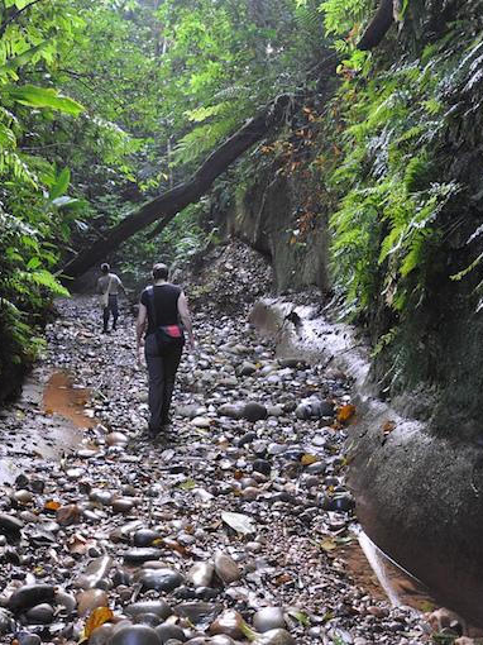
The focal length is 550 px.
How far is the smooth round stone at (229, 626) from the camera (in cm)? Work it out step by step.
Opposite edges: (211, 624), (244, 623)
Physical size ≈ 16.0 cm
Size in the image = √((244 − 211)² + (624 − 623)²) = 33 px
Depth = focal length × physical size / size in the image = 550 × 16.0 / 33 = 266.7 cm
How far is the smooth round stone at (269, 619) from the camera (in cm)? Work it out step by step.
Opposite edges: (251, 621), (286, 621)
Physical size ≈ 17.2 cm
Size in the image = 286 − 251 = 35 px
Depth = focal length × physical size / size in the image = 550 × 17.2 / 35 = 270.3 cm
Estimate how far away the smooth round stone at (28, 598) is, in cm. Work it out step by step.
Opposite edges: (6, 604), (55, 588)
Physical size ≈ 24.7 cm
Size in the image = √((55 − 6)² + (604 − 588)²) = 52 px
Depth = focal length × physical size / size in the image = 550 × 24.7 / 52 = 261.2 cm
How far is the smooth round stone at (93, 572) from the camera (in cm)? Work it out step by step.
Opposite edges: (109, 555), (79, 588)
Physical size ≈ 24.9 cm
Size in the image = √((109 − 79)² + (588 − 555)²) = 45 px
Depth = focal length × physical size / size in the image = 550 × 24.9 / 45 = 304.3 cm
